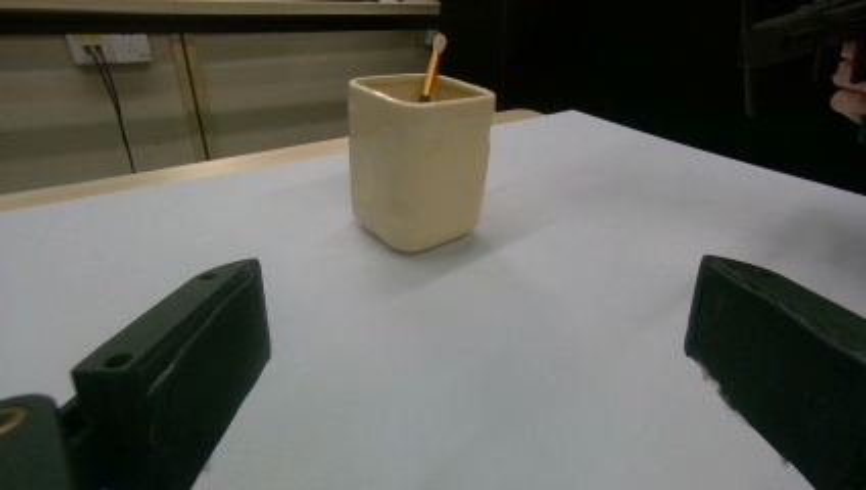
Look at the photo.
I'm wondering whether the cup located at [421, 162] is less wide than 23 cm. yes
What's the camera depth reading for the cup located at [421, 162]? 27.5 cm
